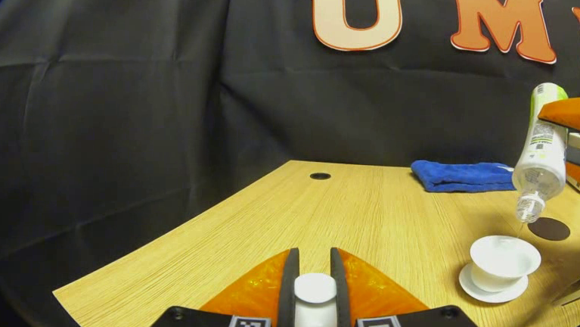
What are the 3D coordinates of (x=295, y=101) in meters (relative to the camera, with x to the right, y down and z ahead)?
(0.015, -0.228, 0.767)

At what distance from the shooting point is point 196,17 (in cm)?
57.7

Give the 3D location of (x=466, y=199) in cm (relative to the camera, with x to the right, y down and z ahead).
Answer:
(40.0, 10.1, 44.0)

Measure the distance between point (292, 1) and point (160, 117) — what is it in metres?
0.607

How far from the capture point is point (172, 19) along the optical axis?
1.622ft

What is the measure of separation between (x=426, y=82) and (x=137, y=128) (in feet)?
2.560

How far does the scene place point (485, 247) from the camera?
7.60 inches

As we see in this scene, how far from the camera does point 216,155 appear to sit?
781mm

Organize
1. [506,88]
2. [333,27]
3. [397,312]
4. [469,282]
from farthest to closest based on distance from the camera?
1. [333,27]
2. [506,88]
3. [469,282]
4. [397,312]

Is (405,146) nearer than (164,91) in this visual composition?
No

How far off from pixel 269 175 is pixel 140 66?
1.614ft

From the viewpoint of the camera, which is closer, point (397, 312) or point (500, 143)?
point (397, 312)

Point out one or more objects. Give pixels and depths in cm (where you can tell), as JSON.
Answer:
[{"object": "folded blue towel", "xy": [460, 175], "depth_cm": 49.2}, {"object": "white teacup lid", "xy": [314, 316], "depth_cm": 8.7}, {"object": "uncovered white teacup", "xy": [502, 258]}, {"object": "water bottle", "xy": [540, 152]}, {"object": "wooden table", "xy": [356, 222], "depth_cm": 41.2}, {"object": "dark round coaster", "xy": [548, 228]}]

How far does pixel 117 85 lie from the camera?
41.7 centimetres

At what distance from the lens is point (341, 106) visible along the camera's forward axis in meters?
0.718

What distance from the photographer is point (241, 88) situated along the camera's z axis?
78.9 cm

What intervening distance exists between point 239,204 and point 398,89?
557 millimetres

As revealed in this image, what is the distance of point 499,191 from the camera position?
437 millimetres
